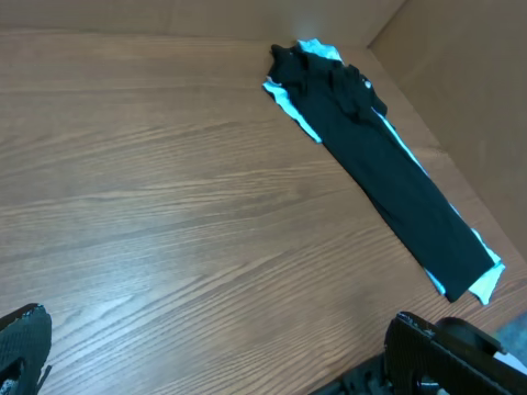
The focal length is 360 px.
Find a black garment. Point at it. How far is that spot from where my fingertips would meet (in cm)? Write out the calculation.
Where the fingertips would meet: pixel (216, 324), depth ≈ 9.5 cm
Black garment: pixel (333, 99), depth ≈ 83.3 cm
Forward = object depth − fingertip depth = 83.3 − 9.5 = 73.8 cm
Right of the fingertips ≈ 26.5 cm
Down from the fingertips ≈ -26.6 cm
Straight-line distance = √(forward² + right² + down²) = √(73.8² + 26.5² + (-26.6)²) = 82.8 cm
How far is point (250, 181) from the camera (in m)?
0.66
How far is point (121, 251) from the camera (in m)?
0.51
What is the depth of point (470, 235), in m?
0.79
